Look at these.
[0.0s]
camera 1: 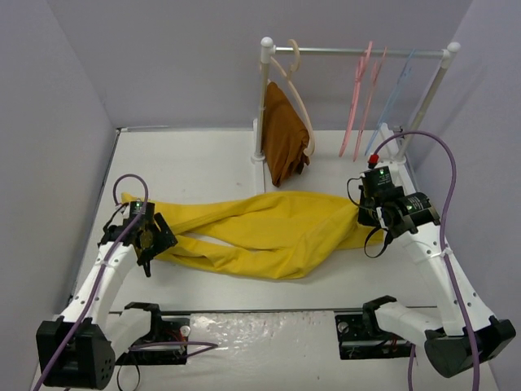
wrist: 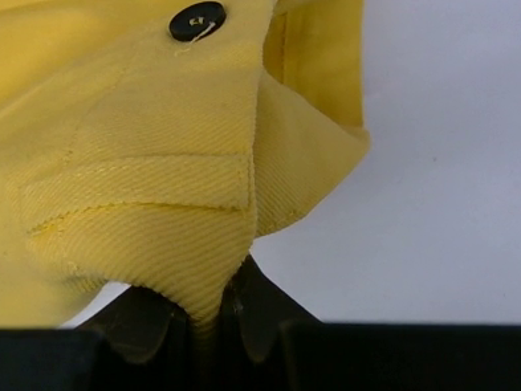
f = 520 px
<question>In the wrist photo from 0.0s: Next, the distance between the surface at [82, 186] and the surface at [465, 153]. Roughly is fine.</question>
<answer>322 millimeters</answer>
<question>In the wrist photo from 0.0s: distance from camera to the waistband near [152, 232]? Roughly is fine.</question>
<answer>105 millimeters</answer>
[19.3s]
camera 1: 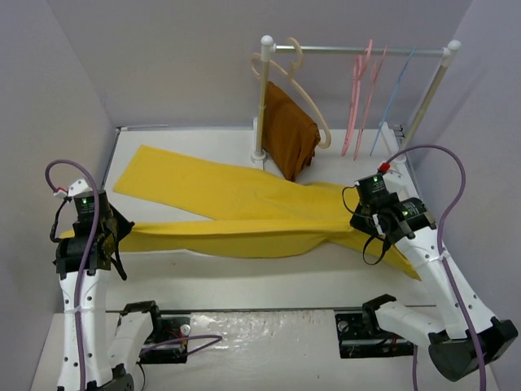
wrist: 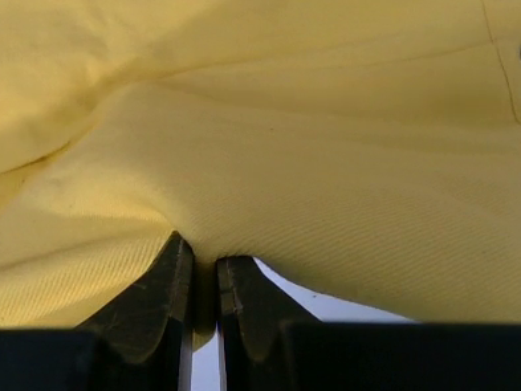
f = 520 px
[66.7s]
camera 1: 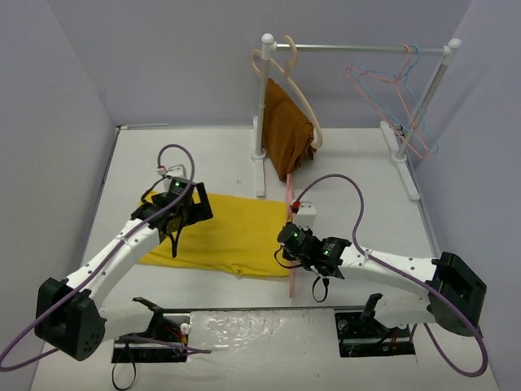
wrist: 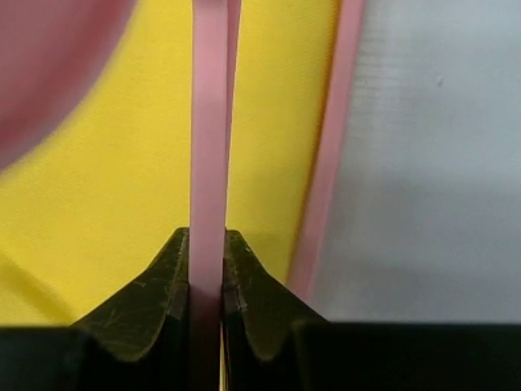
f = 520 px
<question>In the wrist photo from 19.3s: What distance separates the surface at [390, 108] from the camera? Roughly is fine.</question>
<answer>316 millimeters</answer>
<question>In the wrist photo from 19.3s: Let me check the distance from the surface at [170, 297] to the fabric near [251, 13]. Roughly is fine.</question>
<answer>251 millimeters</answer>
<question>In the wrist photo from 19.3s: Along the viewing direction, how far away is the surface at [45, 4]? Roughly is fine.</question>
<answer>308 millimeters</answer>
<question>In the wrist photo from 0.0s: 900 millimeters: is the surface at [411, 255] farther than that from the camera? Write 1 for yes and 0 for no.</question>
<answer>0</answer>
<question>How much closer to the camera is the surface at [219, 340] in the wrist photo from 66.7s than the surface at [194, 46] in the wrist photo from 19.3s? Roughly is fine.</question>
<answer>208 millimeters</answer>
